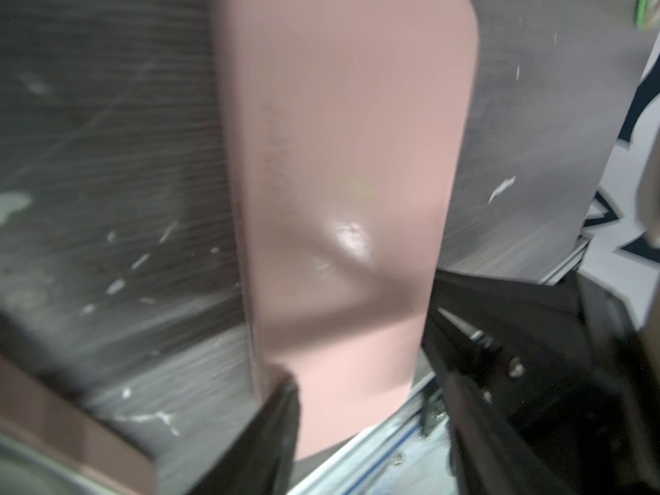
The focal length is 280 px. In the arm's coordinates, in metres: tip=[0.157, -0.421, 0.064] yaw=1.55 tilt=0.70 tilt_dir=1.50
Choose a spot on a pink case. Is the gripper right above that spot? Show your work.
Pink case: pixel (347, 79)
Where the gripper would land: (300, 318)
Gap right in the image ~ 0.006 m
Gap up in the image ~ 0.090 m
Image right, in the arm's axes = (cos(yaw), sin(yaw)) = (cos(1.55), sin(1.55)) = (0.021, 1.000)
Image up, in the arm's axes = (-sin(yaw), cos(yaw)) = (-1.000, 0.021)
Move = gap right * image right + gap up * image up = 0.006 * (0.021, 1.000) + 0.090 * (-1.000, 0.021) = (-0.090, 0.008) m
Target = tip + move = (0.157, -0.421) + (-0.090, 0.008) = (0.067, -0.413) m
Distance to move = sqrt((-0.090)**2 + 0.008**2) = 0.090 m
Lined up (within 0.02 m)? 0.090 >= 0.02, so no
